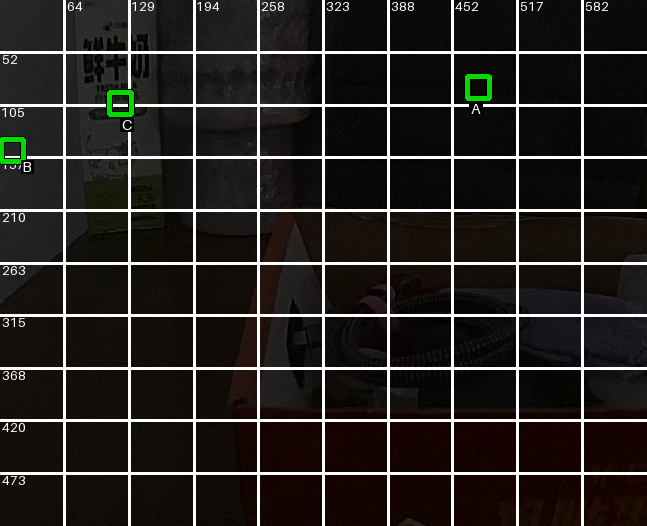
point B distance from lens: 742 mm
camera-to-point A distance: 563 mm
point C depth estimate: 613 mm
